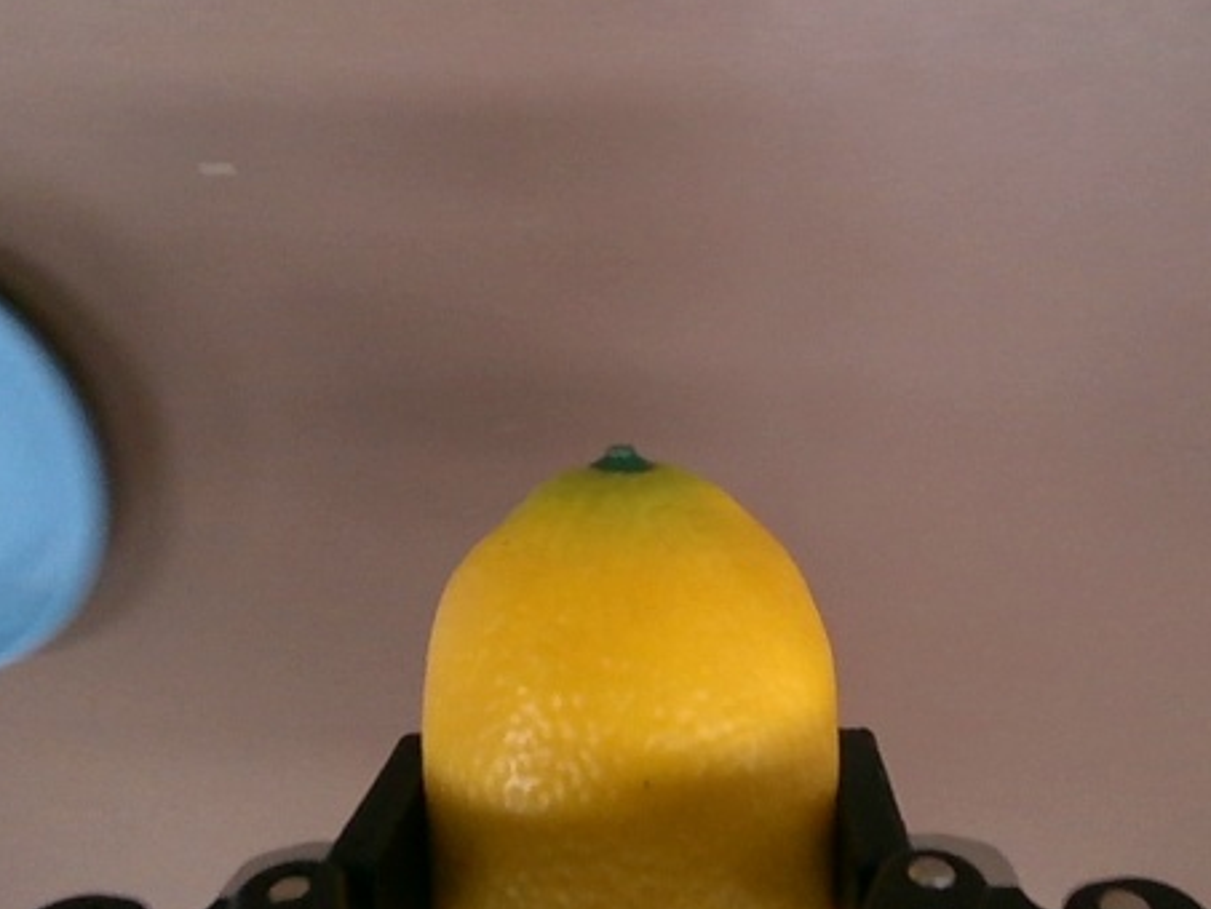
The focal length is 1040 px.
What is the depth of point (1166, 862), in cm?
47.4
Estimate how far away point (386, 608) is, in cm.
44.8
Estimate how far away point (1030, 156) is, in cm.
37.0
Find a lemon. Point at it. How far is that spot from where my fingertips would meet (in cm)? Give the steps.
Where the fingertips would meet: at (636, 776), depth ≈ 16.4 cm
Lemon: at (629, 669), depth ≈ 13.0 cm
Forward = object depth − fingertip depth = 13.0 − 16.4 = -3.4 cm
Right of the fingertips ≈ 0.1 cm
Down from the fingertips ≈ -2.6 cm
Distance = √(forward² + right² + down²) = √((-3.4)² + 0.1² + (-2.6)²) = 4.3 cm
